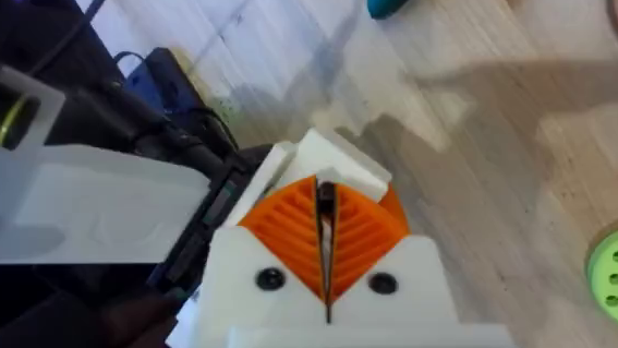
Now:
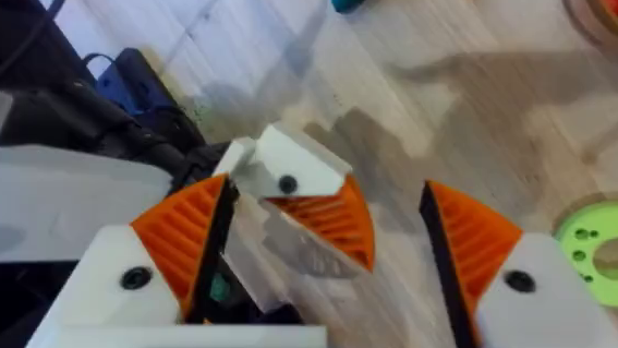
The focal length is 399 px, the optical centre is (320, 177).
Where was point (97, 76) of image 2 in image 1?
[126, 75]
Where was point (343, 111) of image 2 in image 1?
[373, 117]
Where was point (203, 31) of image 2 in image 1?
[234, 32]
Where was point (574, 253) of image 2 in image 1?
[611, 276]
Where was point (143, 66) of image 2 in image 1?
[172, 65]
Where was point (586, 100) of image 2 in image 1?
out of view
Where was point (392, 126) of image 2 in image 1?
[423, 135]
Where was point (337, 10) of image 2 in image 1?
[372, 16]
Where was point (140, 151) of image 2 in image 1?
[172, 149]
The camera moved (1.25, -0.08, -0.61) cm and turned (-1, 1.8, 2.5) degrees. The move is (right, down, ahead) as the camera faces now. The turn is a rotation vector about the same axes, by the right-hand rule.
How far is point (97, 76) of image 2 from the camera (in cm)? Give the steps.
In image 1: (126, 75)
Lens distortion: small
Without the rotation = (126, 75) rotated by (1, -1.8, -2.5) degrees = (105, 75)
Shift in x = 105 - 97 = 8 px, too small to triangulate
Estimated depth ≈ 44.7 cm
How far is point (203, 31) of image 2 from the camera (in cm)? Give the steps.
In image 1: (234, 32)
Lens distortion: small
Without the rotation = (234, 32) rotated by (1, -1.8, -2.5) degrees = (214, 27)
Shift in x = 214 - 203 = 11 px
Pixels from centre = 214 - 320 = -106 px
Depth = (focal length · move right - pixels from centre · move ahead) / shift = (399 · 1.25 - (-106) · (-0.61)) / 11 = (498.75 - 64.66) / 11 = 434.09 / 11 = 39.5 cm
